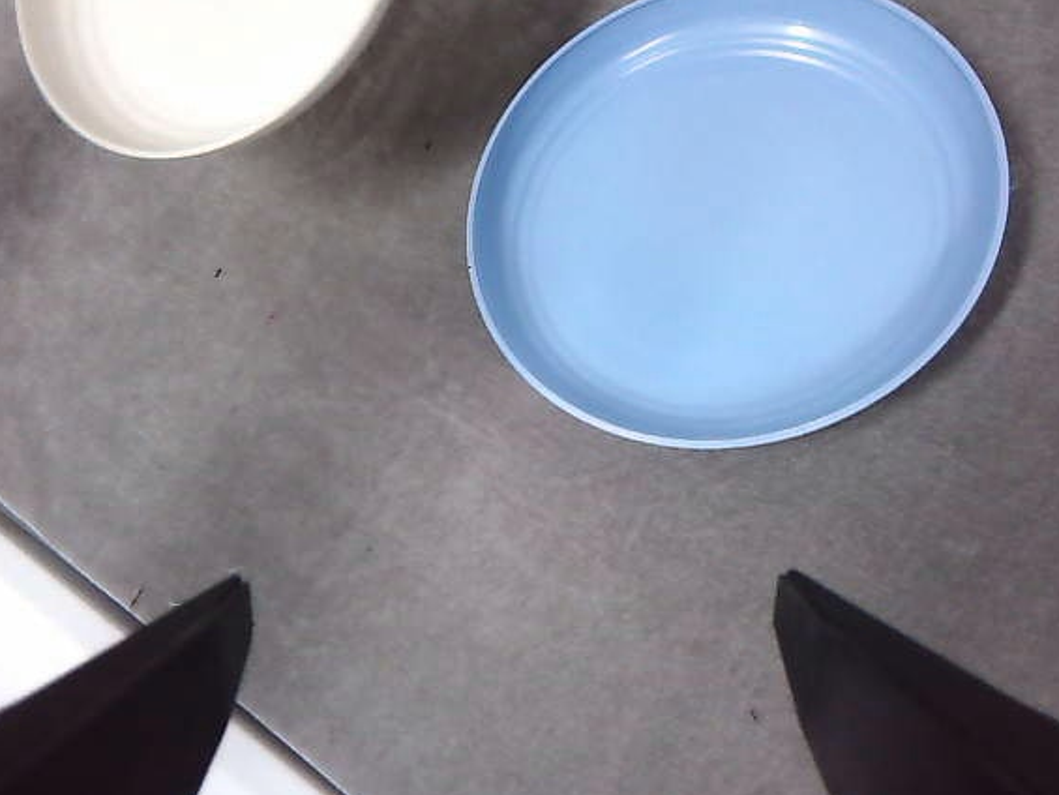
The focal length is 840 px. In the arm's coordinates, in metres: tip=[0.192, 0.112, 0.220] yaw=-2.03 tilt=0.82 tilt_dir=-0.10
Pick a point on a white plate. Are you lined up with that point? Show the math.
White plate: at (190, 36)
Going straight down, the gripper lands at: (709, 682)
Error right in the image: about -0.199 m
Error up in the image: about 0.274 m
Image right, in the arm's axes = (cos(yaw), sin(yaw)) = (cos(-2.03), sin(-2.03)) = (-0.443, -0.896)
Image up, in the arm's axes = (-sin(yaw), cos(yaw)) = (0.896, -0.443)
Move = error right * image right + error up * image up = -0.199 * (-0.443, -0.896) + 0.274 * (0.896, -0.443) = (0.334, 0.057) m
Target = tip + move = (0.192, 0.112) + (0.334, 0.057) = (0.526, 0.169) m
Length of the move = sqrt(0.334^2 + 0.057^2) = 0.339 m
Lined up (within 0.02 m)? 0.339 >= 0.02, so no
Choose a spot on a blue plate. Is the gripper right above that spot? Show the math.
Blue plate: at (739, 205)
Going straight down, the gripper lands at: (709, 682)
Error right in the image: about 0.027 m
Error up in the image: about 0.181 m
Image right, in the arm's axes = (cos(yaw), sin(yaw)) = (cos(-2.03), sin(-2.03)) = (-0.443, -0.896)
Image up, in the arm's axes = (-sin(yaw), cos(yaw)) = (0.896, -0.443)
Move = error right * image right + error up * image up = 0.027 * (-0.443, -0.896) + 0.181 * (0.896, -0.443) = (0.150, -0.104) m
Target = tip + move = (0.192, 0.112) + (0.150, -0.104) = (0.342, 0.008) m
Length of the move = sqrt(0.150^2 + (-0.104)^2) = 0.183 m
Lined up (within 0.02 m)? 0.183 >= 0.02, so no
